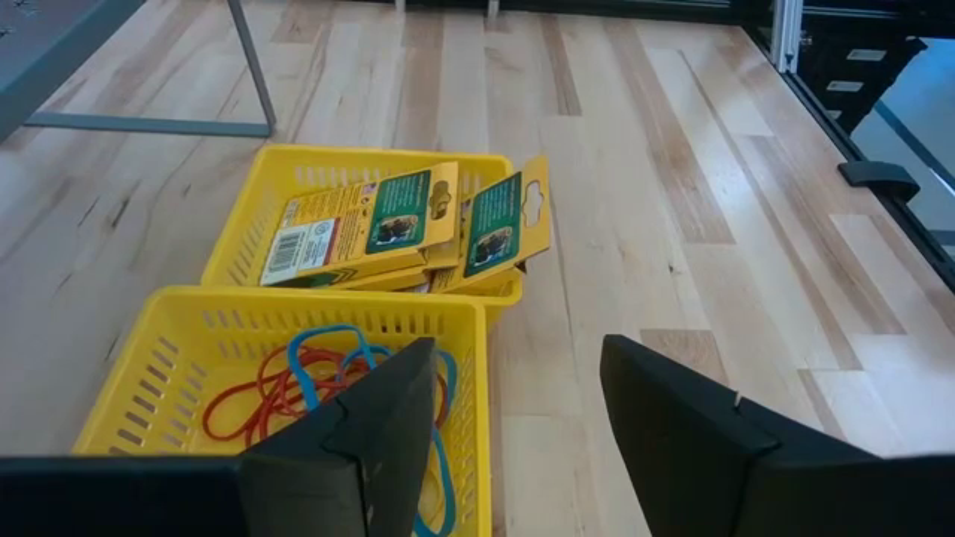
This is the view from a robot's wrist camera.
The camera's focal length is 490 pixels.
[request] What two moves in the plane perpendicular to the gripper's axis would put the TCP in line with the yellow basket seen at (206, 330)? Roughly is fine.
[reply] left 6 in; down 2 in
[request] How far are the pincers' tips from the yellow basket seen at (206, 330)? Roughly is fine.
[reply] 8 in
